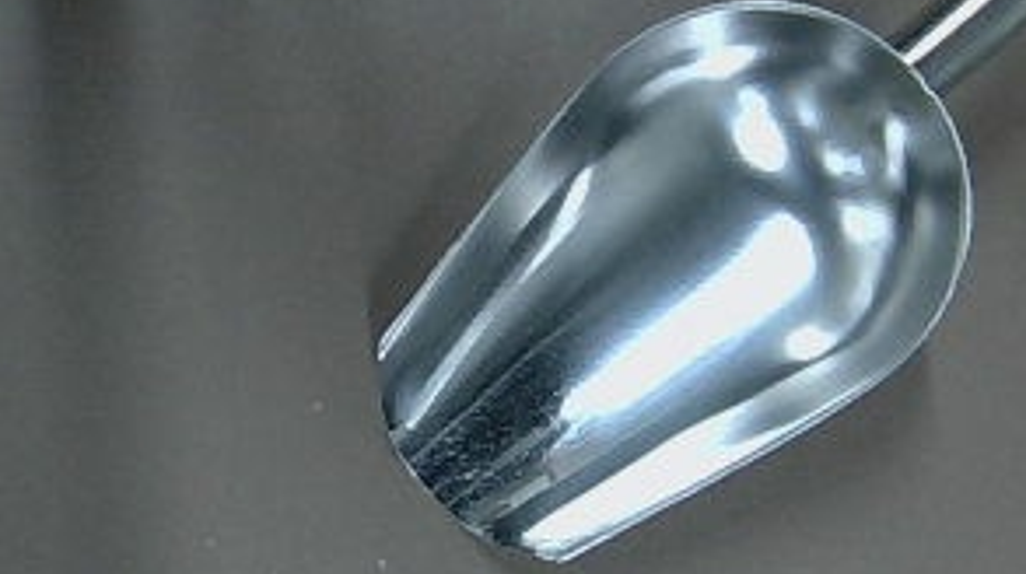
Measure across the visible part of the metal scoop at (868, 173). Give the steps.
Actual size: about 8.3 cm
Opposite edges: (704, 9), (961, 266)
Size in the image = sqrt((961 - 704)^2 + (266 - 9)^2) = 363 px
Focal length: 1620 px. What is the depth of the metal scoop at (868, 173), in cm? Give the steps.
Distance = focal length * actual size / size in the image = 1620 * 8.3 / 363 = 37.0 cm
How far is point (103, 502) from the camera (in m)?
0.41
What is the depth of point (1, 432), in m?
0.41
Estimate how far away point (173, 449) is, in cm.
41.2
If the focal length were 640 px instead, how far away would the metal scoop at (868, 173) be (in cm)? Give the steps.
Distance = focal length * actual size / size in the image = 640 * 8.3 / 363 = 14.6 cm
